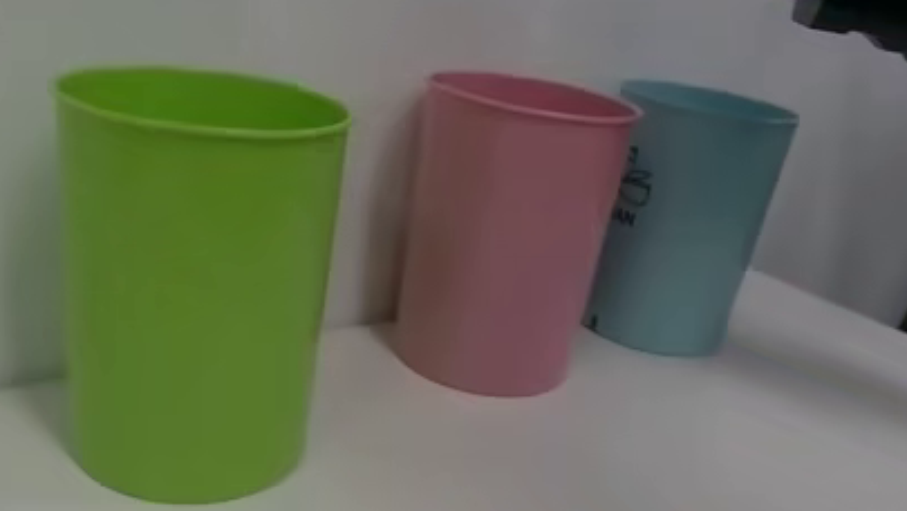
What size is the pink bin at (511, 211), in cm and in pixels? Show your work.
True size ≈ 24.5 cm
Edge pixels: (452, 387), (539, 80)
Size in pixels = sqrt((539 - 452)^2 + (387 - 80)^2) = 319 px
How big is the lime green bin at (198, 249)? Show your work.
True size ≈ 25.4 cm
Edge pixels: (202, 72), (202, 500)
Size in pixels = 500 - 72 = 428 px
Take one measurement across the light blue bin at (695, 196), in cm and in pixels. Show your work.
True size ≈ 23.9 cm
Edge pixels: (664, 352), (712, 90)
Size in pixels = sqrt((712 - 664)^2 + (352 - 90)^2) = 266 px
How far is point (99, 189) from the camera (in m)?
0.422
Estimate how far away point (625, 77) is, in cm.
78.8
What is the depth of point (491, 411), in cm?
63.3
